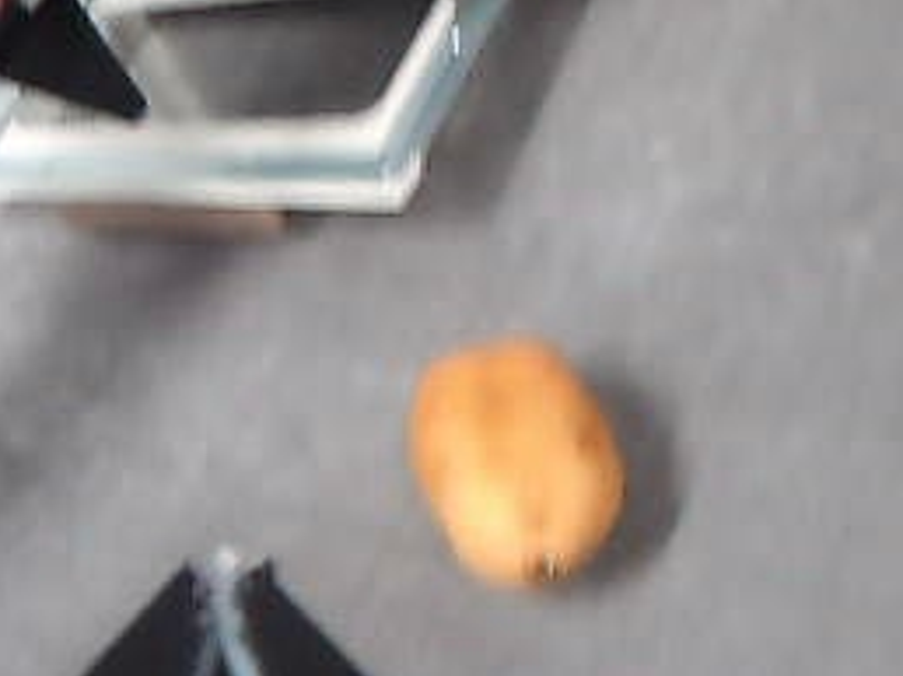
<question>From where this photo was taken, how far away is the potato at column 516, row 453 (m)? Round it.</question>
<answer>It's about 0.49m away.</answer>
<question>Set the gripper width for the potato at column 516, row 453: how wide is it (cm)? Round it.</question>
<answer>I'd put it at 6cm.</answer>
